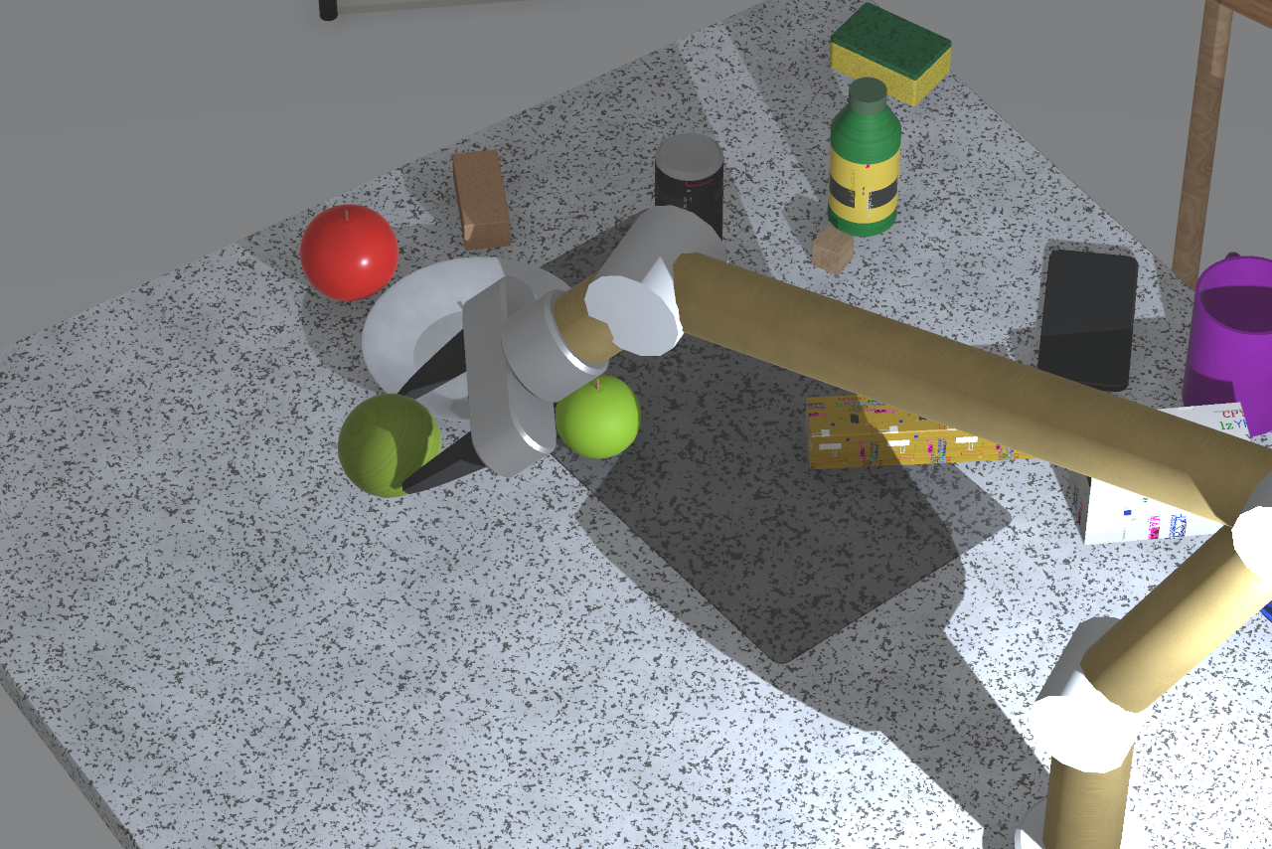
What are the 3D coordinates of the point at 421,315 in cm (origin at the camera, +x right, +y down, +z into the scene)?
(-16.8, -8.5, 323.5)

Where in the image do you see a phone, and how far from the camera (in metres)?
(1089, 318), 3.232 metres

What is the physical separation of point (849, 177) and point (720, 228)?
0.388ft

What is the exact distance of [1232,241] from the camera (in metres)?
4.35

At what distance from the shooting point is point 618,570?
306.4 centimetres

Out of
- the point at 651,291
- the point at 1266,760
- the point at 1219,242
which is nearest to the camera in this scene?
the point at 651,291

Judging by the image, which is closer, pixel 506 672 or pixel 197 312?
pixel 506 672

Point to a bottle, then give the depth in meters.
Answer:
(864,162), 3.250 meters

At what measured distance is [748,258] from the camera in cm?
329.2

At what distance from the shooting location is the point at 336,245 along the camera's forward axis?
3.21 metres

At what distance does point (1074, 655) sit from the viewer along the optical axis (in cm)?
271.7

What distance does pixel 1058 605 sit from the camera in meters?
3.04

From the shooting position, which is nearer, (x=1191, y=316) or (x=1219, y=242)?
(x=1191, y=316)

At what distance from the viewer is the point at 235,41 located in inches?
180.33

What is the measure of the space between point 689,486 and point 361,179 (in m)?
1.38

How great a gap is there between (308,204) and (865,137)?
127.4 cm

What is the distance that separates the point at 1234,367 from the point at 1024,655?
286mm

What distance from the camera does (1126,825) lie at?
2.85 m

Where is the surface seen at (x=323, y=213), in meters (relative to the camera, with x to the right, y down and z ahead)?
(-0.245, -0.165, 3.235)
